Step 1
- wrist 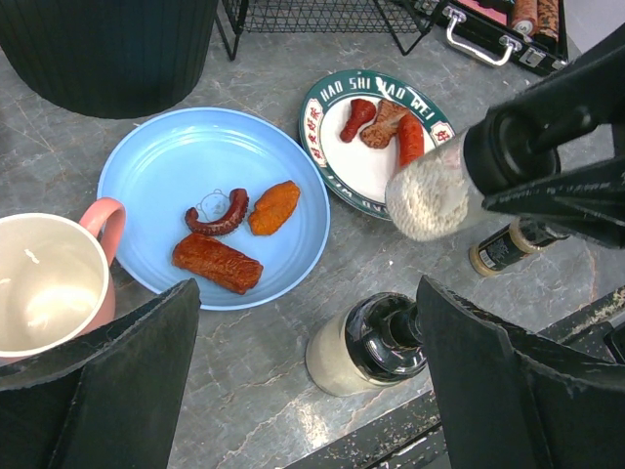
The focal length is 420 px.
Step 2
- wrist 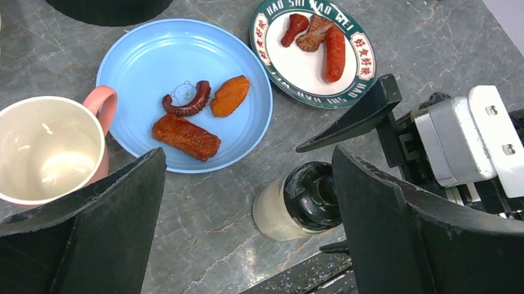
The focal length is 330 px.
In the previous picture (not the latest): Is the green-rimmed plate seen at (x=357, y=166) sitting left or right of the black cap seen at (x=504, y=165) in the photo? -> left
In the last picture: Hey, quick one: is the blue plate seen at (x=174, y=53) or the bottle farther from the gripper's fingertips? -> blue plate
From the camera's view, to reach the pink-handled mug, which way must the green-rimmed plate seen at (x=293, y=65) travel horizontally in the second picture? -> left
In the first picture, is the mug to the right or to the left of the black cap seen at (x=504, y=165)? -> left
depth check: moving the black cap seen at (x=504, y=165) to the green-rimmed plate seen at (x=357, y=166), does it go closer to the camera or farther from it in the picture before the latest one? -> farther
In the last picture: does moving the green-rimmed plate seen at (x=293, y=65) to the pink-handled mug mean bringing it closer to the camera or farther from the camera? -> closer
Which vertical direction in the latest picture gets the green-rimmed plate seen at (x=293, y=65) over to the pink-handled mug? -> down
